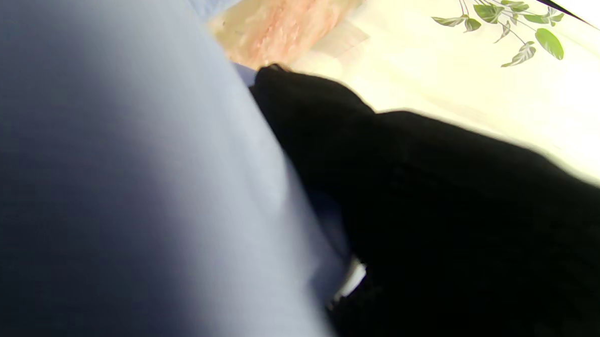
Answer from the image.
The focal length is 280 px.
[request] distance camera the spot at pixel (x=550, y=108)
A) 51.0 inches
B) 24.2 inches
[reply] B
[request] The spot at pixel (x=402, y=83) — depth?
A) 14.3 inches
B) 23.9 inches
[reply] B
[request] In this picture, how far from the camera is the spot at pixel (x=593, y=137)?
A) 35.3 inches
B) 23.3 inches
[reply] B
[request] Which is farther out, the spot at pixel (x=388, y=99) or the spot at pixel (x=551, y=49)?
A) the spot at pixel (x=388, y=99)
B) the spot at pixel (x=551, y=49)
[reply] B
[request] Estimate how far from the lens the spot at pixel (x=276, y=18) is.
A) 15.9 inches
B) 31.4 inches
C) 62.0 inches
[reply] A
[request] I'm wondering how far the spot at pixel (x=551, y=49) is from the spot at pixel (x=550, y=108).
A) 4.3 inches
B) 1.0 inches
C) 2.0 inches
D) 8.9 inches
[reply] D
[request] Depth of the spot at pixel (x=515, y=6) from the viewer?
A) 148.4 inches
B) 321.6 inches
C) 68.5 inches
D) 31.6 inches
[reply] D
